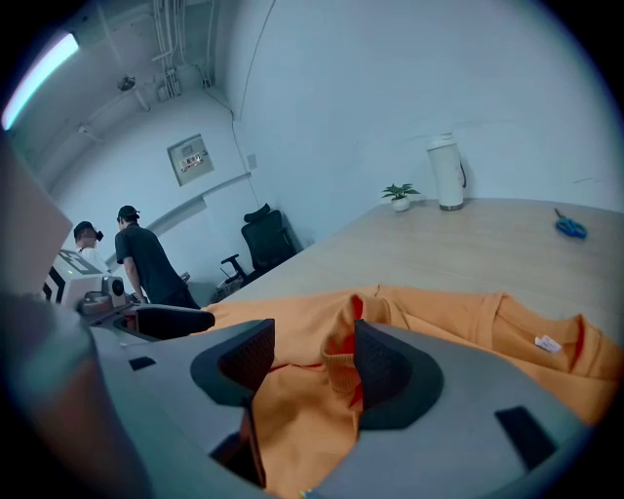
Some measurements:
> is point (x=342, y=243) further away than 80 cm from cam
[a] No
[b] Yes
[a]
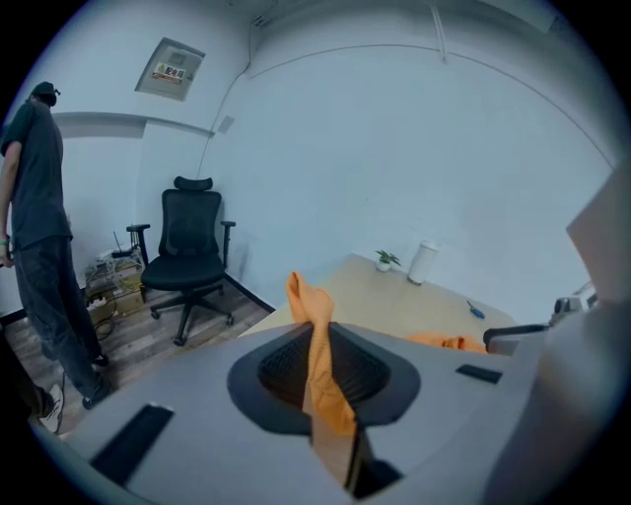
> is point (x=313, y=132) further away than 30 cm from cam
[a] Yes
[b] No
[a]
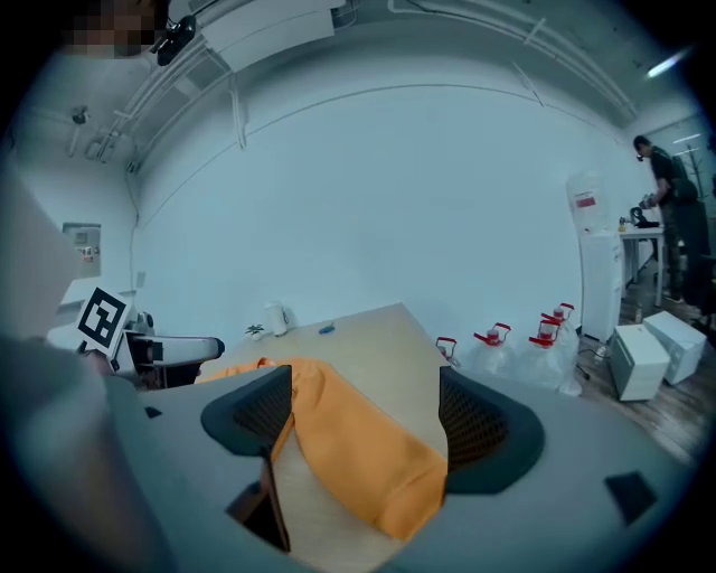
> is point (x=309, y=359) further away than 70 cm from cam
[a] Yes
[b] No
[b]
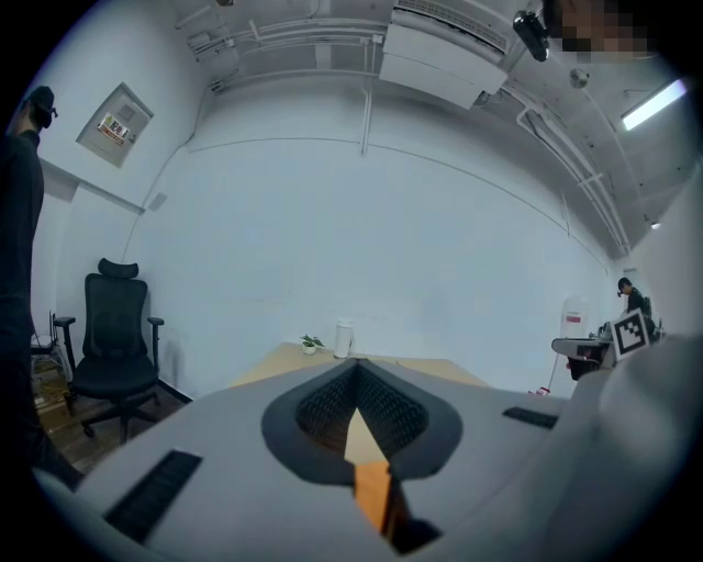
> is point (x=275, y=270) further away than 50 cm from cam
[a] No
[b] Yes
[b]
